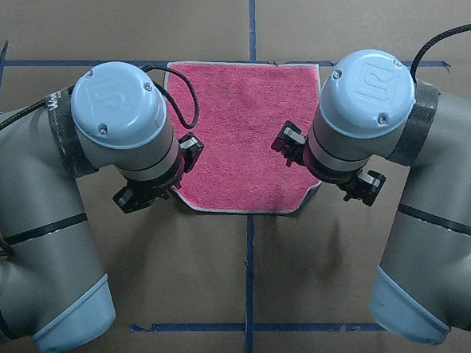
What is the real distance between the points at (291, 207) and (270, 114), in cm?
14.8
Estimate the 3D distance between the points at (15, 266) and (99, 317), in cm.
8.6
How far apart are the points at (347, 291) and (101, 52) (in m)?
0.53
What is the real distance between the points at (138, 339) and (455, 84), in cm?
60.9
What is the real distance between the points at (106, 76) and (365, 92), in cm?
22.5
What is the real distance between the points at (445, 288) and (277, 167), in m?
0.38
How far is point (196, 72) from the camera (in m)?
0.89
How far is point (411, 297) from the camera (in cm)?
48.2
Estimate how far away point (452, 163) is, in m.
0.49
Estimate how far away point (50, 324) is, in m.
0.48
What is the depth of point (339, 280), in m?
0.78
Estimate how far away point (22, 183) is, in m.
0.49
